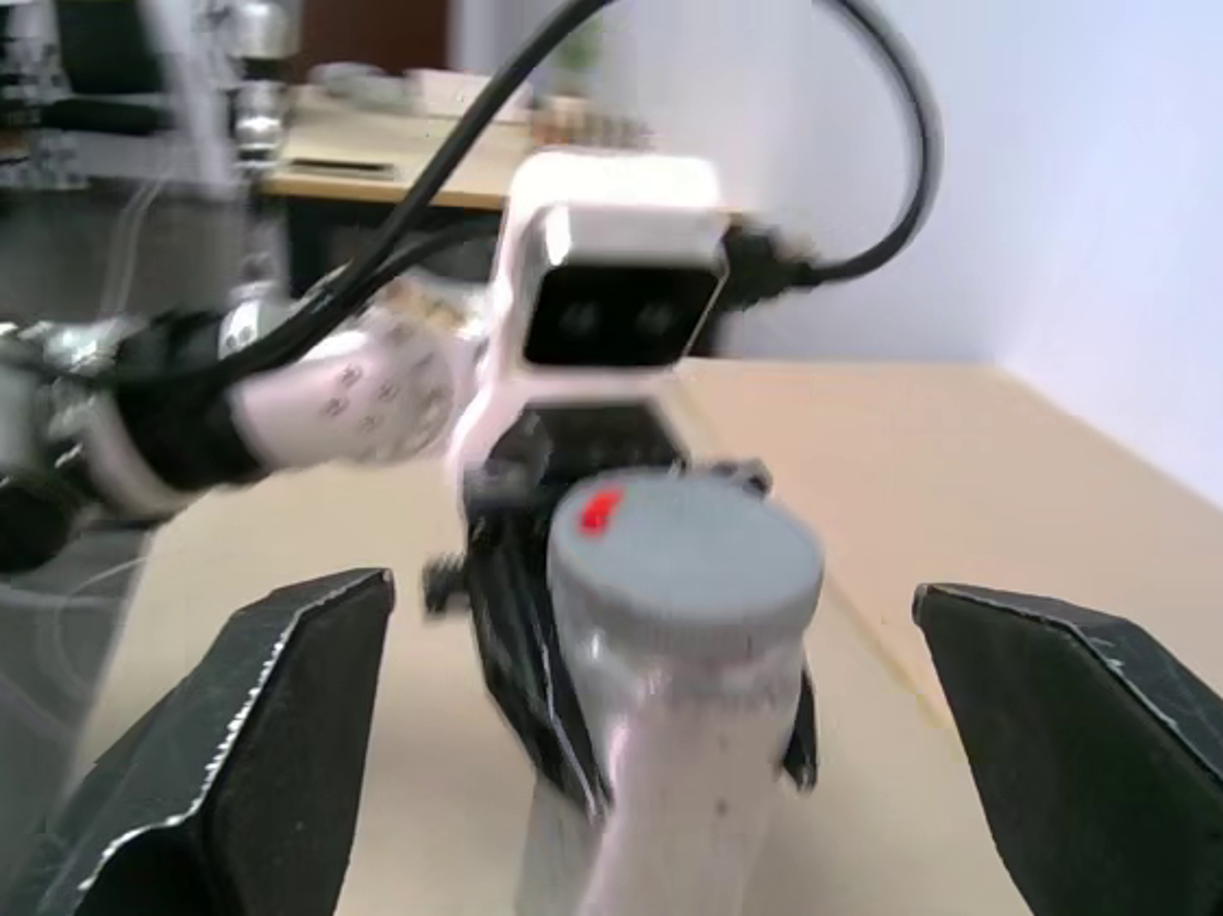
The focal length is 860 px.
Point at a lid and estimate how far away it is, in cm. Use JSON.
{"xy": [686, 564], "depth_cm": 15.4}
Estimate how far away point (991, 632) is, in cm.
8.8
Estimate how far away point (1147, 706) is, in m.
0.066
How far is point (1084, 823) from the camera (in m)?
0.073
